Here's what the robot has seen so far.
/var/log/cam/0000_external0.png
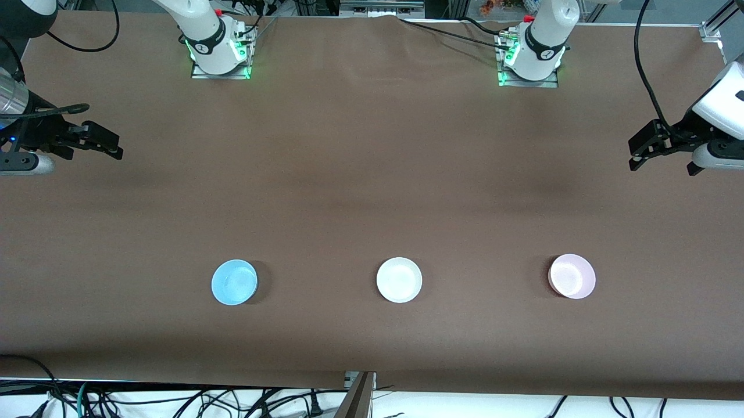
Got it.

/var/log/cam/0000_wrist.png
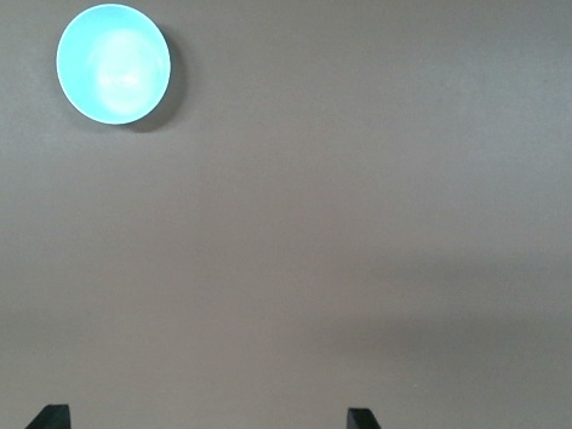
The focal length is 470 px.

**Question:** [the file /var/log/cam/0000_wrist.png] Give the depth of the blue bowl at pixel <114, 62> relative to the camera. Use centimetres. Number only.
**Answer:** 52.3

